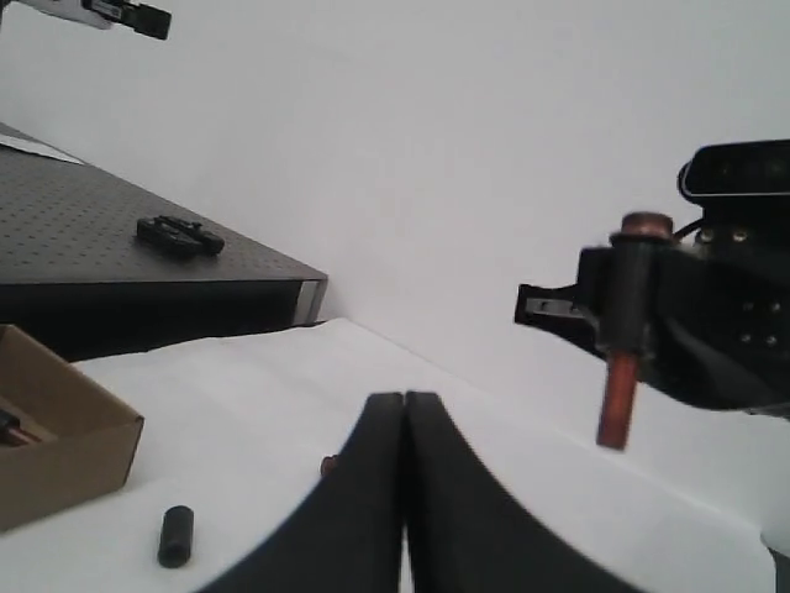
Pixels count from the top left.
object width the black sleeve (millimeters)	18
